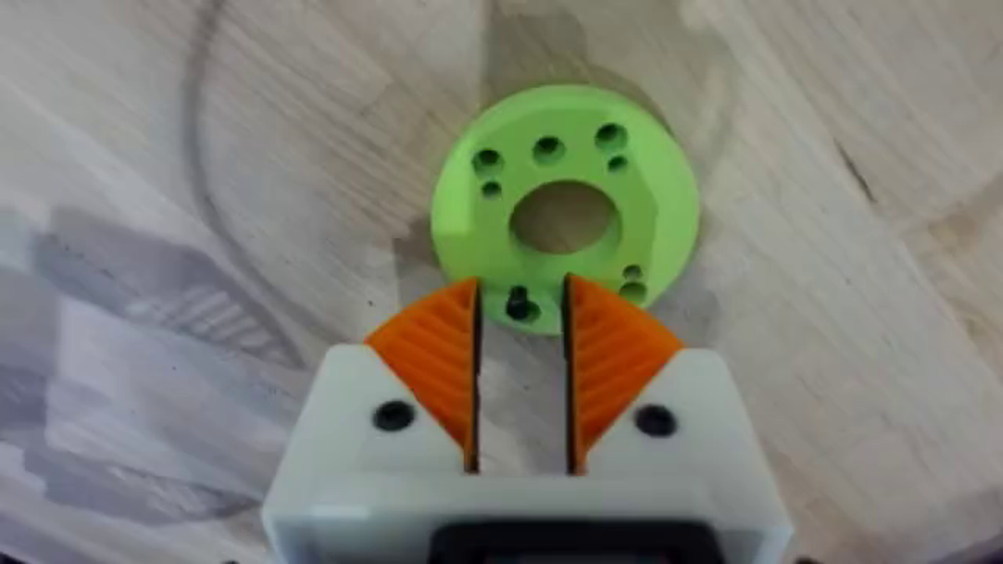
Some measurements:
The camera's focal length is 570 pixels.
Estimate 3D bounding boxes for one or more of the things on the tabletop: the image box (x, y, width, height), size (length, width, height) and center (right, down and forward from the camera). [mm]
- green plastic disc: [431, 85, 268, 249], [85, 80, 24], [20, -26, 193] mm

